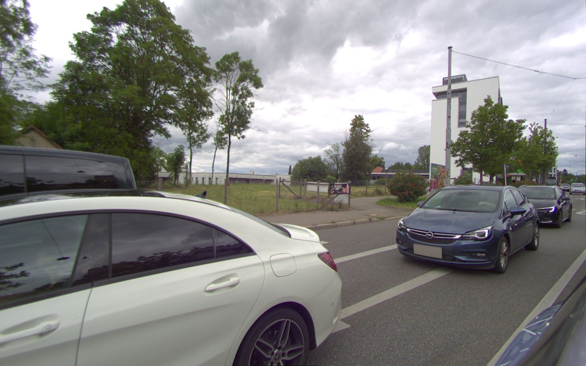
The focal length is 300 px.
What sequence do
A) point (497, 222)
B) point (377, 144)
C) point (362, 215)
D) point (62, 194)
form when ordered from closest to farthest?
point (62, 194), point (497, 222), point (362, 215), point (377, 144)

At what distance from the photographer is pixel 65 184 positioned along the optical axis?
189 centimetres

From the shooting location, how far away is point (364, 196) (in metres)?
23.0

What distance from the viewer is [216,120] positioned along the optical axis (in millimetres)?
40906

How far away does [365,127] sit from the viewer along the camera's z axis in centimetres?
6456

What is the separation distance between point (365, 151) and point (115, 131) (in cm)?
4640

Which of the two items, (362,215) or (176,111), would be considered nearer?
(362,215)

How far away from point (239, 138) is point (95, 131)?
14.3 m

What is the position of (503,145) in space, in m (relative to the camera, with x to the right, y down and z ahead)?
(17.92, -2.73, 25.30)

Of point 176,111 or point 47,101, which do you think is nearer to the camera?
point 47,101

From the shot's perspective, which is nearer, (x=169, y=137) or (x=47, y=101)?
(x=47, y=101)

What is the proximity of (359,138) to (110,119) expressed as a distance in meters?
45.8

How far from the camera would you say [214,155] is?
40575 mm

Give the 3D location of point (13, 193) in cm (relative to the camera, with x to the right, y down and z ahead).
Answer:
(-161, 8, 177)

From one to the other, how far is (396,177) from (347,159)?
43170 millimetres

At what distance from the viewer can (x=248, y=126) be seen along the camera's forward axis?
34.0 meters

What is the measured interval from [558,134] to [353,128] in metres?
33.4

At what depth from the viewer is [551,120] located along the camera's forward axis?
152 feet

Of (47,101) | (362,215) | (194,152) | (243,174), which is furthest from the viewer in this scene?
(243,174)

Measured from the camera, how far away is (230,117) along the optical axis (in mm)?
33290

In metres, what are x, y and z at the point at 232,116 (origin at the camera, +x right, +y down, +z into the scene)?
(-6.18, -6.54, 32.85)

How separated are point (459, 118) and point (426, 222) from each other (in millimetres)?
76960

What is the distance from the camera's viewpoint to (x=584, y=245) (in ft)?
23.4
